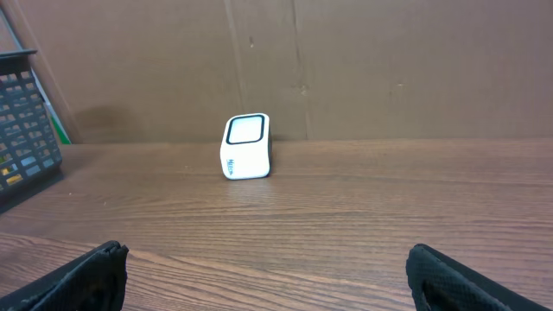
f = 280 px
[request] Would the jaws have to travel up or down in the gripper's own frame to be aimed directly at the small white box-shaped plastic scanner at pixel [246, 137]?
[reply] For pointing at the small white box-shaped plastic scanner at pixel [246, 137], the required vertical shift in the gripper's own frame is down.
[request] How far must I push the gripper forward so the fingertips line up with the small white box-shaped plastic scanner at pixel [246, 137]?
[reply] The small white box-shaped plastic scanner at pixel [246, 137]: 422 mm.
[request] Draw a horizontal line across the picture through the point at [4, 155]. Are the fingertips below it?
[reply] Yes.
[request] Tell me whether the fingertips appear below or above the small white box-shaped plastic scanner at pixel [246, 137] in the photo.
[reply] In the photo, the fingertips are below the small white box-shaped plastic scanner at pixel [246, 137].
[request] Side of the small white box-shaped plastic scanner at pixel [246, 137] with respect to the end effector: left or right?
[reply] That's left.
